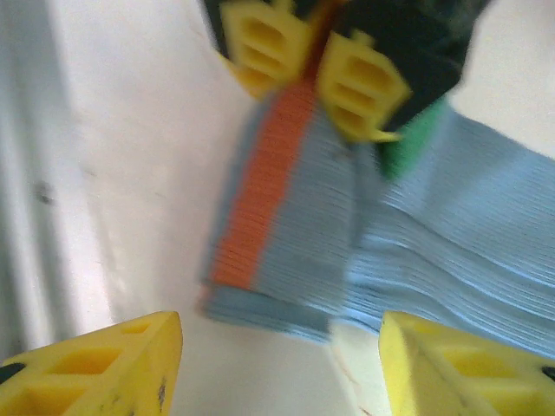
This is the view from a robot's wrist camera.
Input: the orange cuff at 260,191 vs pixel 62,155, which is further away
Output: pixel 62,155
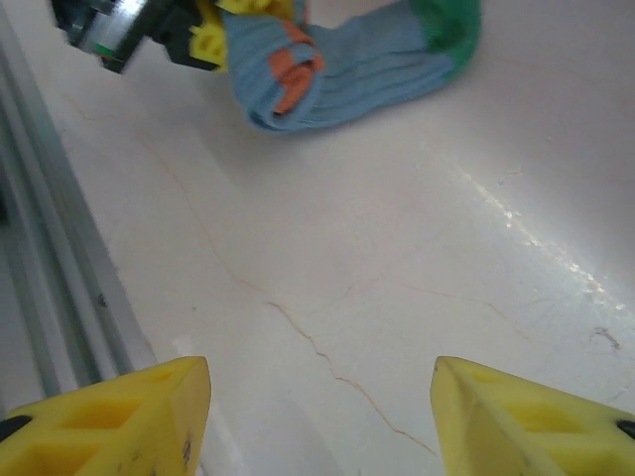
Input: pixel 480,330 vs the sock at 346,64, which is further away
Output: sock at 346,64
